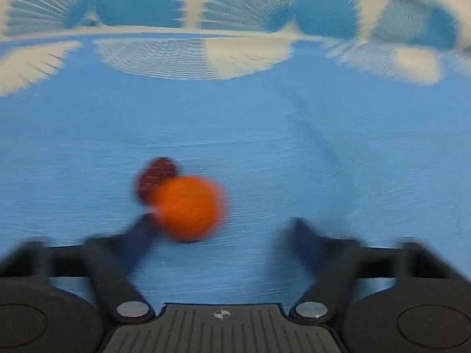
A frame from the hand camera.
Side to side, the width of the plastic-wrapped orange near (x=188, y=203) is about 3 cm.
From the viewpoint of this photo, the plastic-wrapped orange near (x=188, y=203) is 14 cm away.
